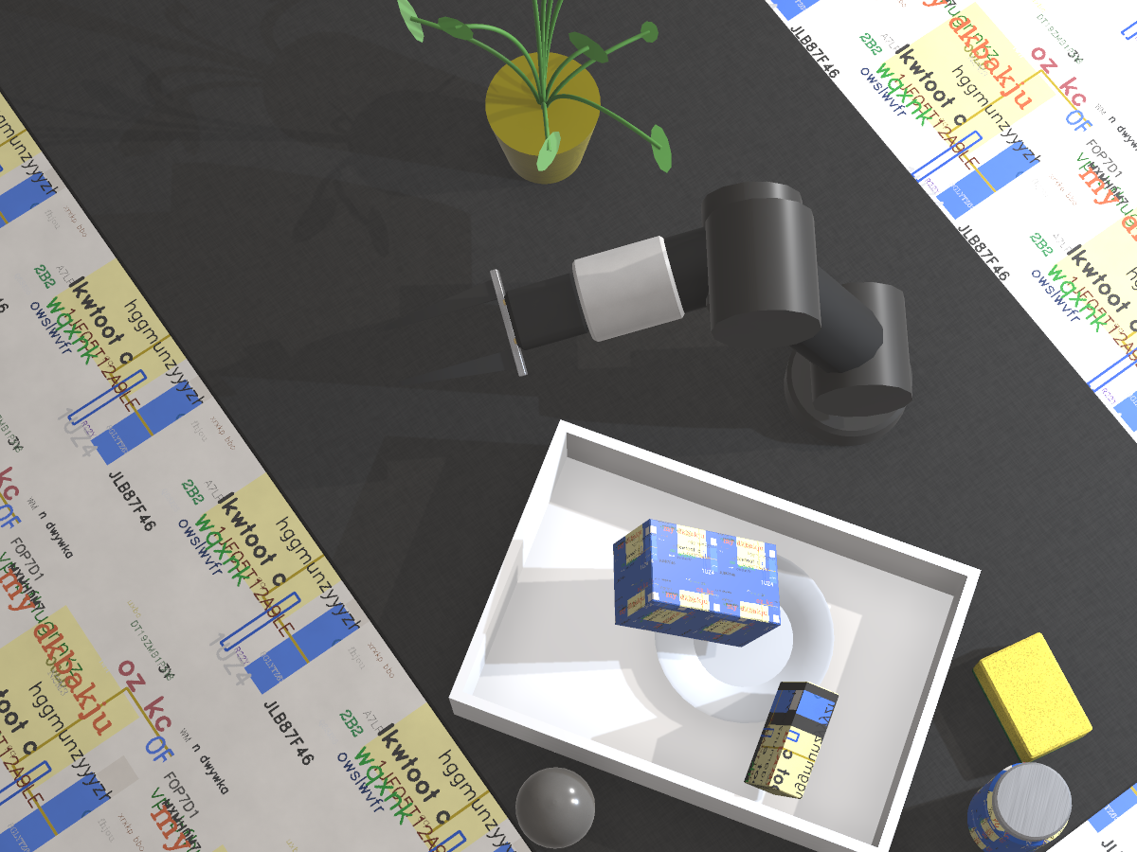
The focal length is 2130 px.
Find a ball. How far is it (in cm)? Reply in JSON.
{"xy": [555, 807], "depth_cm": 174.7}
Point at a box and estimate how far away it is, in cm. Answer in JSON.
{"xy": [695, 583], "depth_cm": 175.4}
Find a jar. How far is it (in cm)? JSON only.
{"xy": [1019, 808], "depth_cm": 169.0}
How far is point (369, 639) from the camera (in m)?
2.524
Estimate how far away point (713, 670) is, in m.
1.841
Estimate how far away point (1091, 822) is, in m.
2.450
